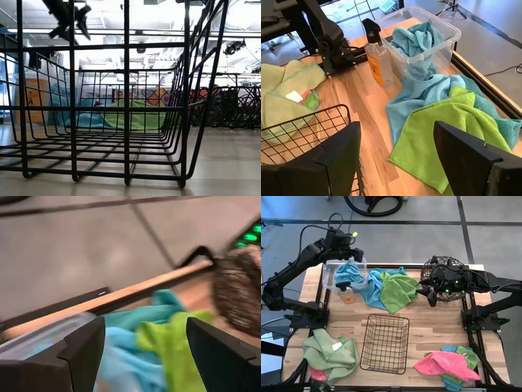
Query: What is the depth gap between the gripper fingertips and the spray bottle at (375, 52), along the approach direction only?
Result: 0.414 m ahead.
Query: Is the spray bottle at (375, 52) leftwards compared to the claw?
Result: yes
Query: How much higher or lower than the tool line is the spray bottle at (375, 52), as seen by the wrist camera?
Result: Jog 0.002 m up.
